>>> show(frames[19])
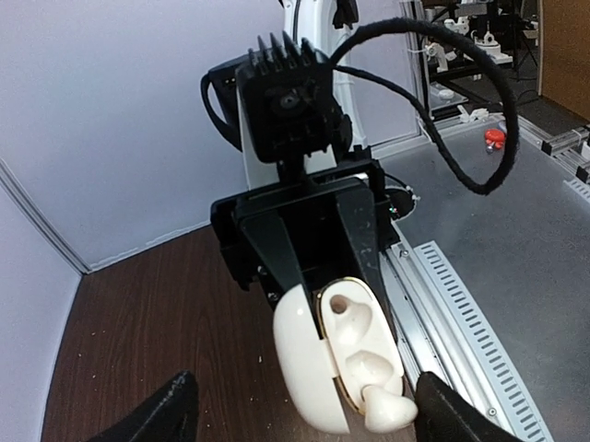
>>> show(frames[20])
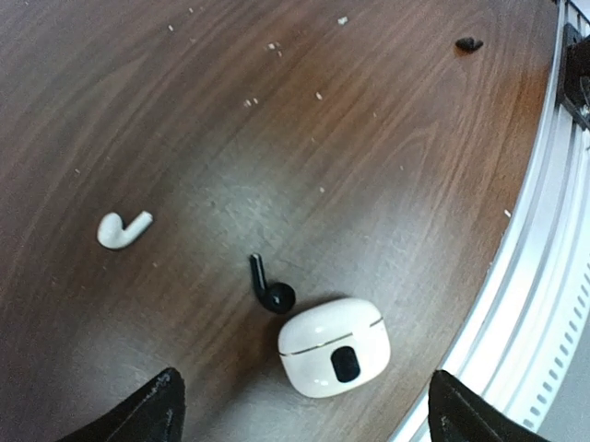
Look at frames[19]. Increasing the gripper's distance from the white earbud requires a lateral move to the left.
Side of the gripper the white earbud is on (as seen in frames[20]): left
